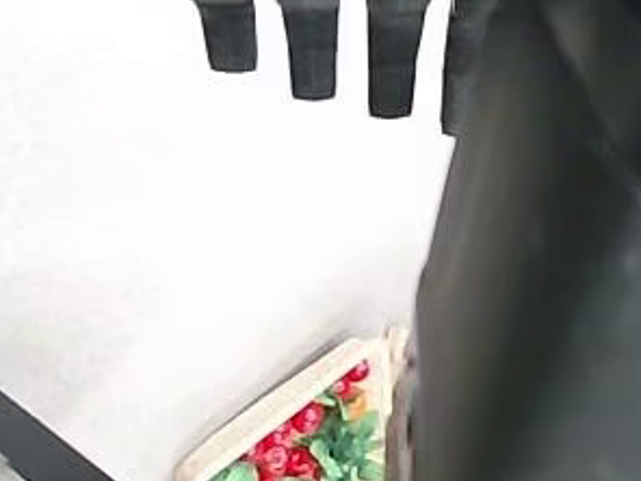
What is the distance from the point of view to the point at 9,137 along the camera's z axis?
668 mm

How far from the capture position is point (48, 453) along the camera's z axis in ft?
1.445

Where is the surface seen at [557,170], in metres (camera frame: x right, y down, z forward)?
(0.021, -0.006, 0.057)

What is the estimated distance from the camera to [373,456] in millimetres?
1287

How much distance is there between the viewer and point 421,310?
3.27 inches

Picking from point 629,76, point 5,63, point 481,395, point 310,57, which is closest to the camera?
point 629,76

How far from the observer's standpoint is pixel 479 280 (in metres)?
0.068

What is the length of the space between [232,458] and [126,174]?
466mm

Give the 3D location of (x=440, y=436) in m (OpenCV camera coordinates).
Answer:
(0.014, 0.022, 0.079)

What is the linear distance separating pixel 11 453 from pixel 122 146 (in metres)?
0.422

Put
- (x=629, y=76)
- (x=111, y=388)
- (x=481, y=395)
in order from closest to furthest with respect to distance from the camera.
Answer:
(x=629, y=76) < (x=481, y=395) < (x=111, y=388)

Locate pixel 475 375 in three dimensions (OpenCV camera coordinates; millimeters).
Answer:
(17, 14, 72)

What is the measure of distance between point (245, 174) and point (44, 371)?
0.373 m

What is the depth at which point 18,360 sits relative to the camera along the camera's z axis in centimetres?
75.7

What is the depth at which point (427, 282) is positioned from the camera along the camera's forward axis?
0.080m

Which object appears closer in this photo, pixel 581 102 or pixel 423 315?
pixel 581 102

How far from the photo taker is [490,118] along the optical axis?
6.4cm

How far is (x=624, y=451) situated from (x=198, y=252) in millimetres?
897

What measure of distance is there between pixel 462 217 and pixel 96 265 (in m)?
0.787

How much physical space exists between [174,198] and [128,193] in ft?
0.253

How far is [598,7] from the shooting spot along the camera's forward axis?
52mm

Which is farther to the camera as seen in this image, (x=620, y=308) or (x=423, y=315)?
(x=423, y=315)

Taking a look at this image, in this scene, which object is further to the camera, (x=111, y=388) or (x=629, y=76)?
(x=111, y=388)
